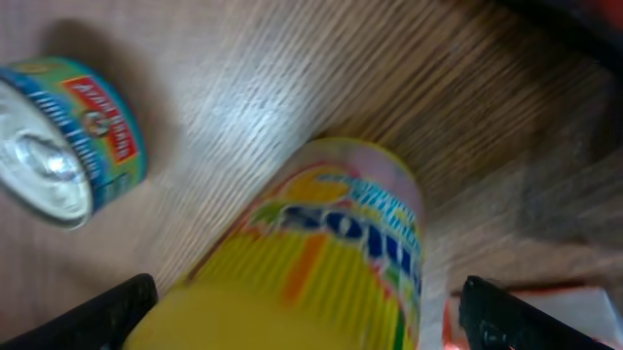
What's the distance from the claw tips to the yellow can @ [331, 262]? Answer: Approximately 3.6 centimeters.
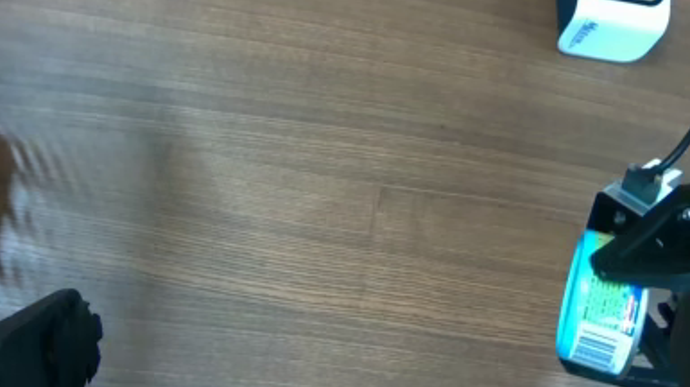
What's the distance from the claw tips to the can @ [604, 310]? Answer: Approximately 23.1 centimeters.
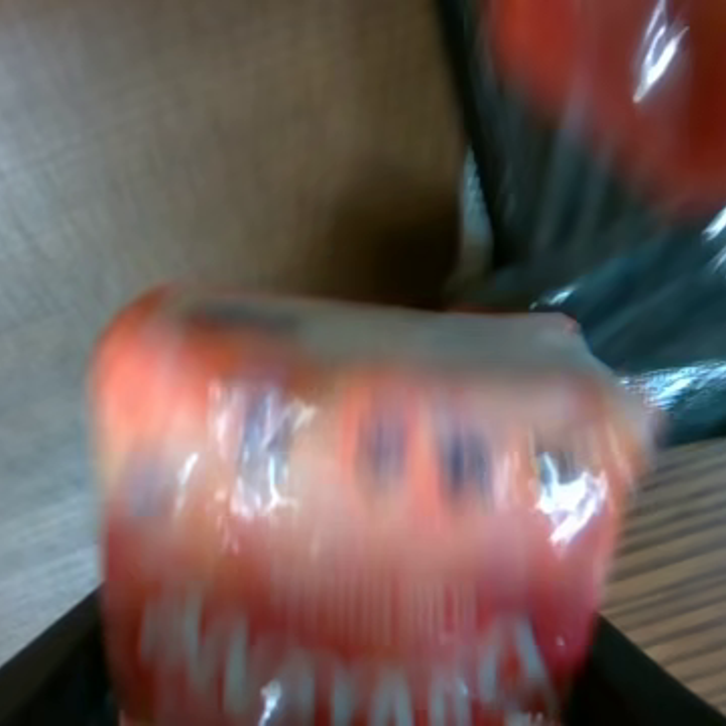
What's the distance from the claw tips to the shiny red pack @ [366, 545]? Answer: Approximately 3.6 centimeters.
